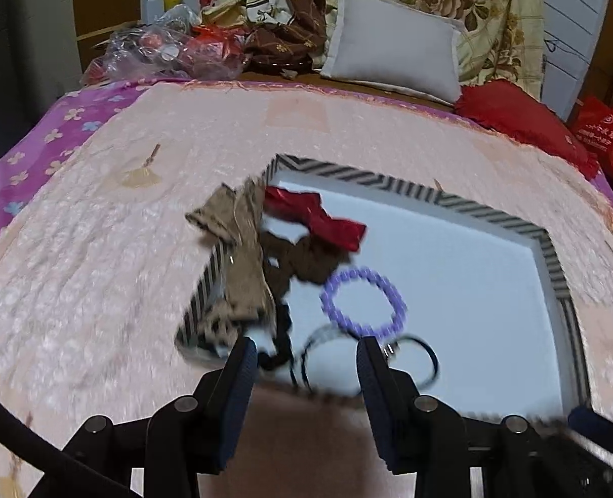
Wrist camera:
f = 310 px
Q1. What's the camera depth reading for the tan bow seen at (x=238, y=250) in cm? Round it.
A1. Roughly 21 cm

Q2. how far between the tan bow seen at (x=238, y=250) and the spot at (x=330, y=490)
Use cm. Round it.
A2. Roughly 17 cm

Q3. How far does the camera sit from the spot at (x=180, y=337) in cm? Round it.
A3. Roughly 18 cm

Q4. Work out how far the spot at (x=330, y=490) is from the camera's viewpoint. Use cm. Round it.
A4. Roughly 15 cm

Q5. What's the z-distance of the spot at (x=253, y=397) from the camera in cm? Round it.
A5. Roughly 19 cm

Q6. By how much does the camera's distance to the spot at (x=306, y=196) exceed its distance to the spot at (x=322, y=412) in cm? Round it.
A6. Roughly 12 cm

